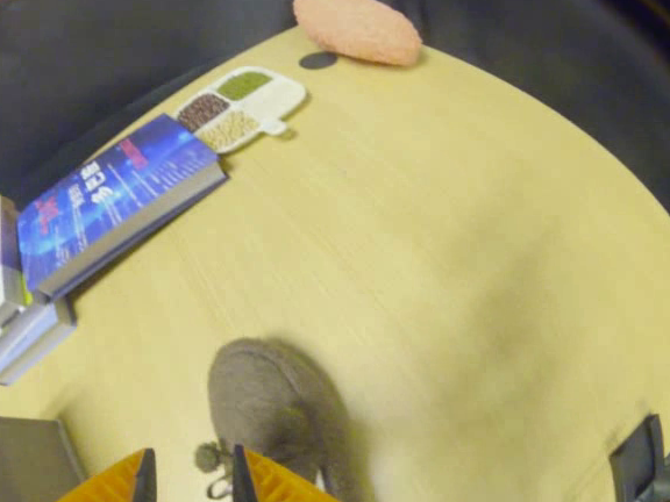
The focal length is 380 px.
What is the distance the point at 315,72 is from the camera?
0.473 meters

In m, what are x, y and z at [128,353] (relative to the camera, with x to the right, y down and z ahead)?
(-0.194, 0.112, 0.312)

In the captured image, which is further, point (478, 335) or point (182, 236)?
point (182, 236)

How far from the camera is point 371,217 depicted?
0.333 metres

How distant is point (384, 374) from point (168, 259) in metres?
0.248

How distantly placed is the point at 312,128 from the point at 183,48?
1.356 feet

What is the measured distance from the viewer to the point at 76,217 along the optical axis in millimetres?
355

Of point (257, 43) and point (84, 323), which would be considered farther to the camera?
point (257, 43)

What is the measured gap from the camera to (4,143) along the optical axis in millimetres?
502

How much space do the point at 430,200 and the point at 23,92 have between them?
684 millimetres

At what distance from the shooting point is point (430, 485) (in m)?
0.208

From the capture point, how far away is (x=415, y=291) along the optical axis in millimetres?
289

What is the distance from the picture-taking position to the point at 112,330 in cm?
33.3

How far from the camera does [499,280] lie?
0.914 ft

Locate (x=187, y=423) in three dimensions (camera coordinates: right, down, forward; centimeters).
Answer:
(-11.3, 16.1, 26.3)

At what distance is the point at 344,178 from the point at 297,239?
0.281 ft

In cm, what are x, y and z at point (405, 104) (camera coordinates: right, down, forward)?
(9.3, -18.9, 40.1)

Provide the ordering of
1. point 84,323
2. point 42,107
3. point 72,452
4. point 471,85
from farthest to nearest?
1. point 42,107
2. point 471,85
3. point 84,323
4. point 72,452

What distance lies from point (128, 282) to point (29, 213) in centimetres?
20.7

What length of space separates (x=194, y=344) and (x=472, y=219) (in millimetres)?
270

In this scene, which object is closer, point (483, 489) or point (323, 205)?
point (483, 489)

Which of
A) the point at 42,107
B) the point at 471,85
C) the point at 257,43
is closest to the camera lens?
the point at 471,85

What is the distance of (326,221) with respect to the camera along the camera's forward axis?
34.2 centimetres
